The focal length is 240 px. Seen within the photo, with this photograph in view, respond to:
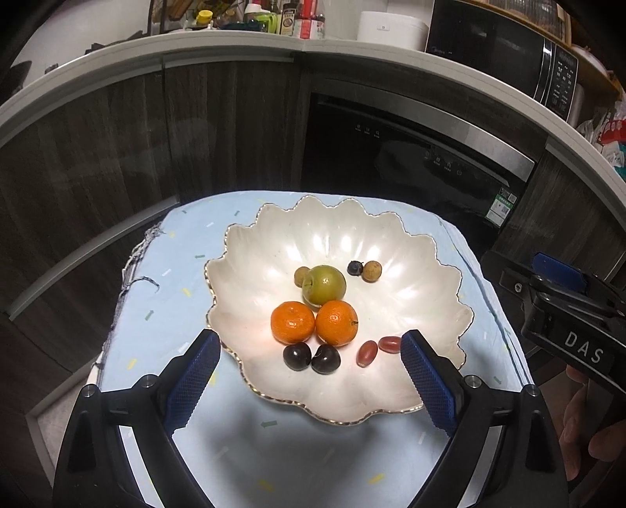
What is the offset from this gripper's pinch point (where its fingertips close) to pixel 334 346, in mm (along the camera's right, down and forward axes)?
(27, 49, 111)

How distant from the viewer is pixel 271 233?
30.1 centimetres

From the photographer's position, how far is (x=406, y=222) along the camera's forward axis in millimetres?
419

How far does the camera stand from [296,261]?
31.5 cm

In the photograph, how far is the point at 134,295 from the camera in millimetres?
245

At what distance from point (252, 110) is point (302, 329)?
0.553 meters

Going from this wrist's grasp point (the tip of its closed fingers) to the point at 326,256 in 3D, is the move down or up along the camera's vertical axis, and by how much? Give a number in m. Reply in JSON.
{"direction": "up", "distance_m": 0.049}

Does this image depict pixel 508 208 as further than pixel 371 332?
Yes

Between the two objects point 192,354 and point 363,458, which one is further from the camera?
point 363,458

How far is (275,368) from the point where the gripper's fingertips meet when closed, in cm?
9.9

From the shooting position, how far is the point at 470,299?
0.307m

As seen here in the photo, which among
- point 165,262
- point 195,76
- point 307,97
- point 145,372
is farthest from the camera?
point 307,97

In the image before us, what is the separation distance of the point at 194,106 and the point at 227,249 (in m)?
0.386

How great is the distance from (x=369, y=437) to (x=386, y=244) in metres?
0.243

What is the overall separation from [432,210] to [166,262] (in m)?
0.553

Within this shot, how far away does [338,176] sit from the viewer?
65.1cm

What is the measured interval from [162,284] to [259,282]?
0.131 m

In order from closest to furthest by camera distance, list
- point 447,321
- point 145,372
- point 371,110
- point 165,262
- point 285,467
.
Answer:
point 285,467
point 145,372
point 447,321
point 165,262
point 371,110

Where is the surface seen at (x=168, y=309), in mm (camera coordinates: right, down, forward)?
(-166, 50, 247)

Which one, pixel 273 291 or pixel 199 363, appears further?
pixel 273 291

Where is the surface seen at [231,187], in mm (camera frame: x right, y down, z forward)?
(-215, -221, 616)

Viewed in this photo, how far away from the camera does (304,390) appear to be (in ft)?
0.627

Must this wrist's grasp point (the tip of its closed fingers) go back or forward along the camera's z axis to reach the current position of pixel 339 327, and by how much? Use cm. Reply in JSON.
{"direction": "forward", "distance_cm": 8.8}

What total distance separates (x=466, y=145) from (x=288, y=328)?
484 millimetres

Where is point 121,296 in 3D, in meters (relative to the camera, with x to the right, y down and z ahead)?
(-0.247, 0.038, 0.245)

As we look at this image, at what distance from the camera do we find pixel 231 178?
598 mm

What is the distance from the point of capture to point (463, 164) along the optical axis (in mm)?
392
